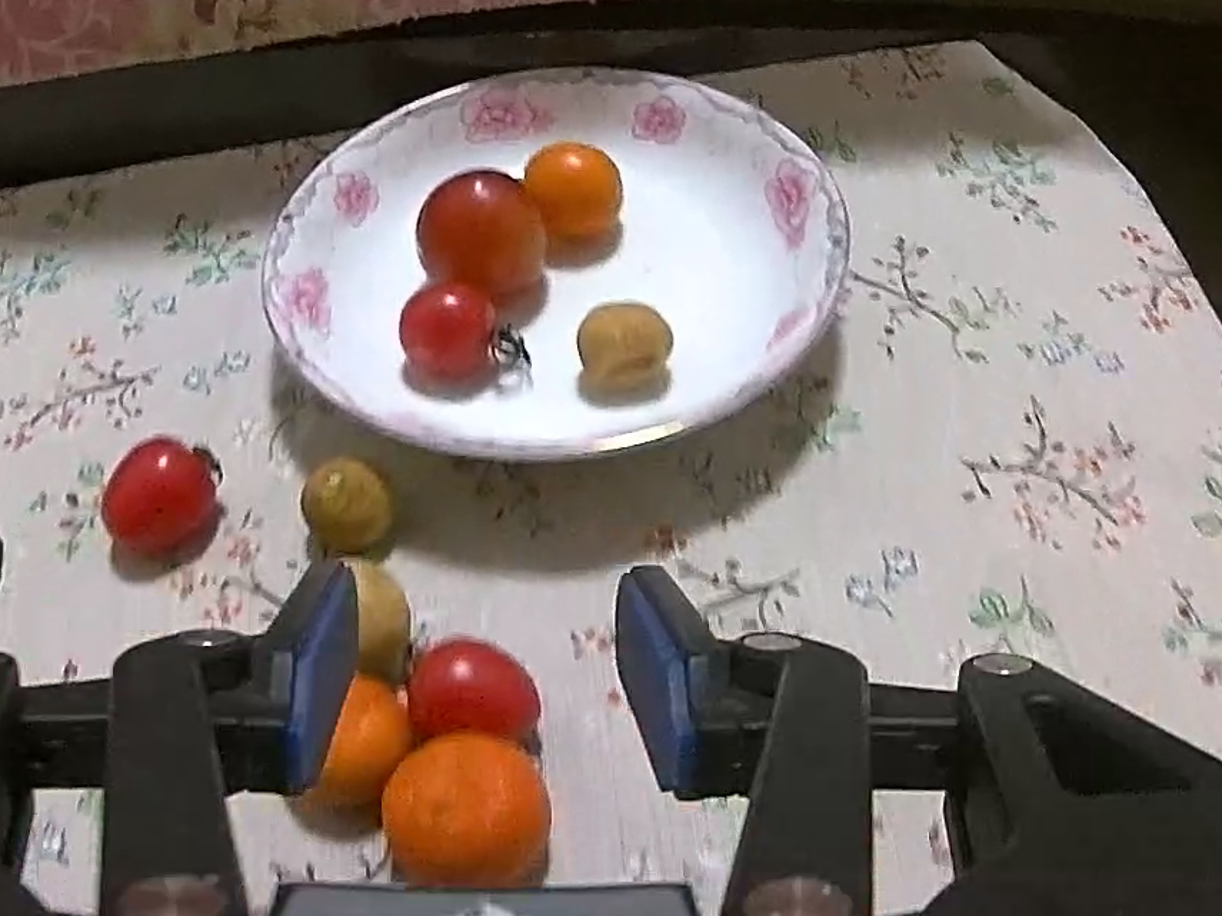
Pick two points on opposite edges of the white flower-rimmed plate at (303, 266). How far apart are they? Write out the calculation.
True size ≈ 18.1 cm
Edge pixels: (263, 266), (849, 266)
Size in the image = 849 - 263 = 586 px
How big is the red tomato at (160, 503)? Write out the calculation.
True size ≈ 3.3 cm
Edge pixels: (160, 439), (160, 553)
Size in the image = 553 - 439 = 114 px
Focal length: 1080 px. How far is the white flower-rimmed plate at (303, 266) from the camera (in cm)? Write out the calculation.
Distance = focal length × true size / size in the image = 1080 × 18.1 / 586 = 33.4 cm
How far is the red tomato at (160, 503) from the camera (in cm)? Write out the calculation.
Distance = focal length × true size / size in the image = 1080 × 3.3 / 114 = 31.3 cm
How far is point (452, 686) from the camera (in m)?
0.236
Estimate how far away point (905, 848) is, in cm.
20.8
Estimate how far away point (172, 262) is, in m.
0.405
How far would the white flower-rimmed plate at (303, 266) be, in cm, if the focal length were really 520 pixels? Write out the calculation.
Distance = focal length × true size / size in the image = 520 × 18.1 / 586 = 16.1 cm
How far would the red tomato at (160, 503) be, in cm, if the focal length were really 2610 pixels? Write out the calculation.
Distance = focal length × true size / size in the image = 2610 × 3.3 / 114 = 75.6 cm
